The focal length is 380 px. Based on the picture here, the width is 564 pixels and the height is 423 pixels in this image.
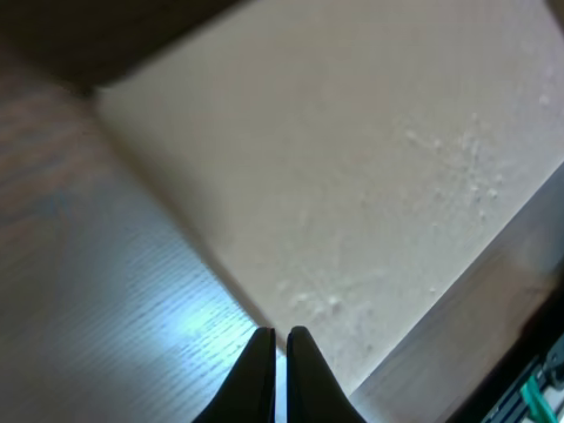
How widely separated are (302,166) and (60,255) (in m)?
0.15

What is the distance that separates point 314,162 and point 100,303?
0.524 ft

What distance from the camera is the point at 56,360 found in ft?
0.70

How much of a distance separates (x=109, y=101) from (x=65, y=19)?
4.4 centimetres

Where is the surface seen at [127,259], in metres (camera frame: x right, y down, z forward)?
(-0.091, 0.028, 0.224)

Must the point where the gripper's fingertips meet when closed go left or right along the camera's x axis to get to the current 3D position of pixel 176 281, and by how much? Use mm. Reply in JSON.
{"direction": "left", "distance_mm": 64}

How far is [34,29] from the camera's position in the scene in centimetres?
18.8

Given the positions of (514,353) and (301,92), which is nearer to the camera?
(301,92)

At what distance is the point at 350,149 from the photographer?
0.27 m

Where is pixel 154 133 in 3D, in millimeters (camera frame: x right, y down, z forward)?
(-73, -45, 219)

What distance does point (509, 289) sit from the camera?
40.1 centimetres

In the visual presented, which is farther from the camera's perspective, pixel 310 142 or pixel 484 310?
pixel 484 310

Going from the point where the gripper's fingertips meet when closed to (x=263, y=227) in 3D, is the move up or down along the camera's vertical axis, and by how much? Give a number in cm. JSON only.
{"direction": "up", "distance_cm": 2.4}

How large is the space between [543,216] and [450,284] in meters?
0.15

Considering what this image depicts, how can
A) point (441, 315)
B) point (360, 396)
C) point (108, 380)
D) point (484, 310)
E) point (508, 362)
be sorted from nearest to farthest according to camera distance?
point (108, 380), point (360, 396), point (441, 315), point (484, 310), point (508, 362)

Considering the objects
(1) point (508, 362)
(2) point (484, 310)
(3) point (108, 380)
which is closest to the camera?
(3) point (108, 380)

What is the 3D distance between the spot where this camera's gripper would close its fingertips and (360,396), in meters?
0.27

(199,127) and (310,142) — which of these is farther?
(310,142)

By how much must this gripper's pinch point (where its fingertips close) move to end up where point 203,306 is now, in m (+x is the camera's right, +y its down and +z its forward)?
(-0.049, 0.028, 0.154)

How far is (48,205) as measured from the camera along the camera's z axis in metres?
0.20

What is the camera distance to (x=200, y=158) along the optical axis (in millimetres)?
229

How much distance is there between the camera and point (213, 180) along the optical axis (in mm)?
233

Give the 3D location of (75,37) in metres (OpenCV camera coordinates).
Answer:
(-0.107, -0.091, 0.196)

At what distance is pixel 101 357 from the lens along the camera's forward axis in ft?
0.74

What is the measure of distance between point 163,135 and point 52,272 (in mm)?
97

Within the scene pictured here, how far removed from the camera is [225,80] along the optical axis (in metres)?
0.23

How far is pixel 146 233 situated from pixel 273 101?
0.11m
